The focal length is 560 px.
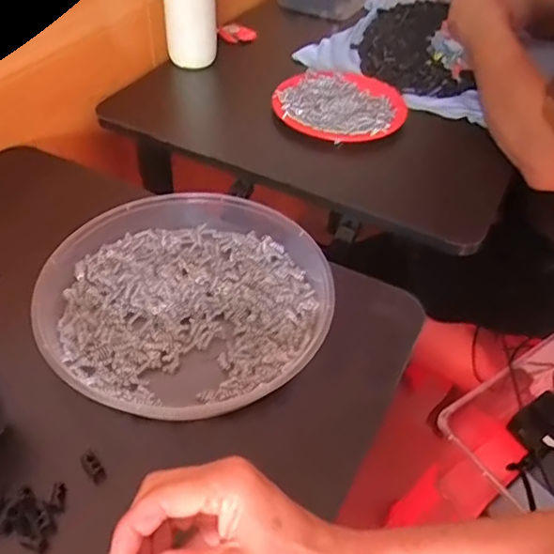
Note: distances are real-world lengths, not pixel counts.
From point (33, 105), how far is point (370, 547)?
0.60 m

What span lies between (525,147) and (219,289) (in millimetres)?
390

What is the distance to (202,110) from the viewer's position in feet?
2.77

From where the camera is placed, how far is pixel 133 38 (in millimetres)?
818

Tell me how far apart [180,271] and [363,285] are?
0.16 metres

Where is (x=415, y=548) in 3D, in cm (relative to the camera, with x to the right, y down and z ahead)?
(7.5, 14.8, 30.6)

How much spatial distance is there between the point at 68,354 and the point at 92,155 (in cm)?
35.6

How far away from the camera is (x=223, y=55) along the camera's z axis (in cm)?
82.4

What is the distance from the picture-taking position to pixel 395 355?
0.48m

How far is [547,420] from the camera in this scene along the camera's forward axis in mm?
697

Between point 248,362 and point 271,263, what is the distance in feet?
0.36

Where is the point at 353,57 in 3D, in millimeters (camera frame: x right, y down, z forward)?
(112, -322, 824)

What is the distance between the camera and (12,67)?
64.7 cm

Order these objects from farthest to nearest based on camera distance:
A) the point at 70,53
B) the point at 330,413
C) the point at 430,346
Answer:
the point at 430,346, the point at 70,53, the point at 330,413

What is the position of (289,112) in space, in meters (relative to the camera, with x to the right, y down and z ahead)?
(0.016, -0.203, 0.692)

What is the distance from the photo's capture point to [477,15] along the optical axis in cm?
69.8

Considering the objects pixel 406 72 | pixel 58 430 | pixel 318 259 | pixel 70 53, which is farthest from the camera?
pixel 406 72

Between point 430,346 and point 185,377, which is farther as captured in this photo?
point 430,346

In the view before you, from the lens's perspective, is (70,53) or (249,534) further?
(70,53)

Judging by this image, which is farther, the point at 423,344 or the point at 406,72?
the point at 423,344

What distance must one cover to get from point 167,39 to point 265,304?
0.49 m

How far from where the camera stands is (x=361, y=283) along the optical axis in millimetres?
489

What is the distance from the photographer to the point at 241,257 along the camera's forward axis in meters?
0.52
